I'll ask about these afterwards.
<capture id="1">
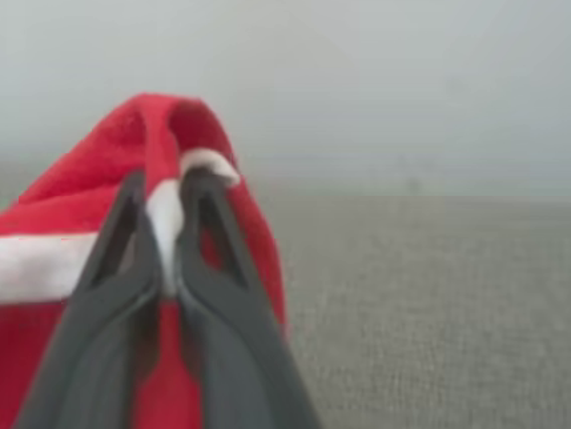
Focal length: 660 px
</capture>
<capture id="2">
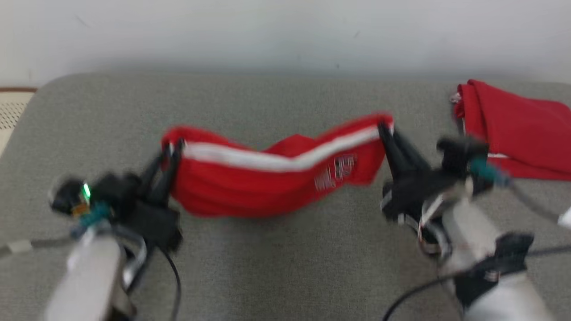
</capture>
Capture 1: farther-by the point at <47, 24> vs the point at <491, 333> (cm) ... 21.3
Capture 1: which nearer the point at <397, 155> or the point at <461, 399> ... point at <461, 399>
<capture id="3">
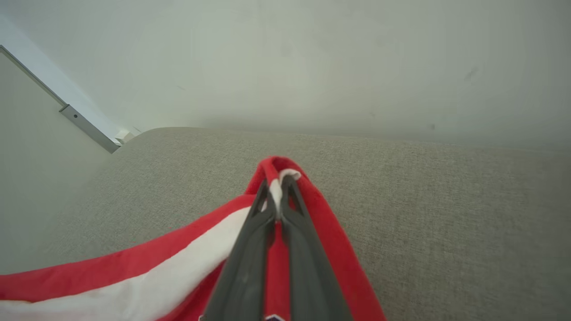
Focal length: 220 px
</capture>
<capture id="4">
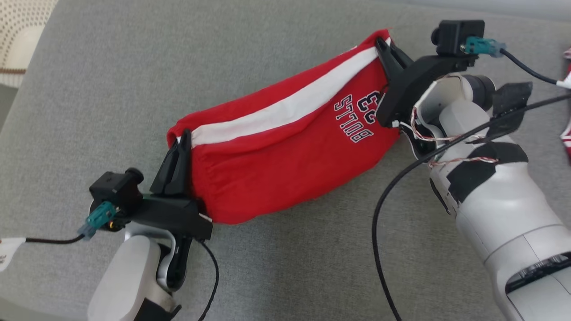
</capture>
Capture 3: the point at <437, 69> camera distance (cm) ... 22.7
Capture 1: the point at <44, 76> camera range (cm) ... 50.5
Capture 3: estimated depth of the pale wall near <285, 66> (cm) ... 28.8
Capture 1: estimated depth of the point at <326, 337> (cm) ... 26.0
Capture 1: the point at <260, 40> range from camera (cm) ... 44.5
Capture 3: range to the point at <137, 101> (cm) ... 47.2
